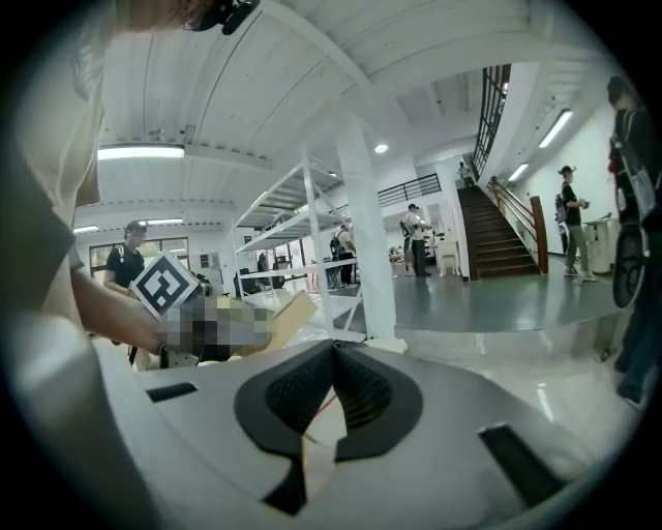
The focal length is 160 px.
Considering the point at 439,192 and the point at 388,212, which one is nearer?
the point at 439,192

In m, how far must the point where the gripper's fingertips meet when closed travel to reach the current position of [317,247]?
1.02

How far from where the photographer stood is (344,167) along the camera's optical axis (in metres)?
1.41

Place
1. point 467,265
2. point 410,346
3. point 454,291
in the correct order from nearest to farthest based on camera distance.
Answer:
point 410,346
point 454,291
point 467,265

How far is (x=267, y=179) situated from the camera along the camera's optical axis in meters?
2.68

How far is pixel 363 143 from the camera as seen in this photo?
4.676 ft

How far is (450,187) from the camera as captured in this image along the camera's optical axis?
238.1 cm

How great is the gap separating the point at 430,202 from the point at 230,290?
8.08m

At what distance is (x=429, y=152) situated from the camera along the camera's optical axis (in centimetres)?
559.5

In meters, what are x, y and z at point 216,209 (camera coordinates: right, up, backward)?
(-2.913, 1.240, -3.289)

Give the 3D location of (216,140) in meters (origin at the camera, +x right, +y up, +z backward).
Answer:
(-1.576, 1.613, -1.509)

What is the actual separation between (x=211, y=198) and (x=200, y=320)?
13.750ft

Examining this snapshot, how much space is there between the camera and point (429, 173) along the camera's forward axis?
5.78 m

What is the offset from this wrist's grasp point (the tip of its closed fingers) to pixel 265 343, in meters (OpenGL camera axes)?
(-0.092, -0.070, -0.096)

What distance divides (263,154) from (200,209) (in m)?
2.27

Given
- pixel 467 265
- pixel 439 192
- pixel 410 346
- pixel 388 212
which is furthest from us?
pixel 388 212

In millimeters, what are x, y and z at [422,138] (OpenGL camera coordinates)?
(3428, 4627, -4586)

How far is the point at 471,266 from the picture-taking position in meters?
2.23

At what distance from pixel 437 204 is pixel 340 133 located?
5928 mm

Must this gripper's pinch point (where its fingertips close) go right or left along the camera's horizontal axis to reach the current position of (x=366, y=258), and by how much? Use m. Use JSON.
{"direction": "right", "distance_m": 0.309}

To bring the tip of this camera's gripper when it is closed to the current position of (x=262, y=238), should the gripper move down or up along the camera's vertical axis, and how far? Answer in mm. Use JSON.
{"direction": "up", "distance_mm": 286}

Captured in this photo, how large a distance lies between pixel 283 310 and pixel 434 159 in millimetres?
8431

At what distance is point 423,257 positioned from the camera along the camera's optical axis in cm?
345.9

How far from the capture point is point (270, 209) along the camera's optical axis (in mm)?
1973

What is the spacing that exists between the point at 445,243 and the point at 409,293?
5.228ft

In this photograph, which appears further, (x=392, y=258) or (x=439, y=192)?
(x=392, y=258)

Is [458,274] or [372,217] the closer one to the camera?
[372,217]
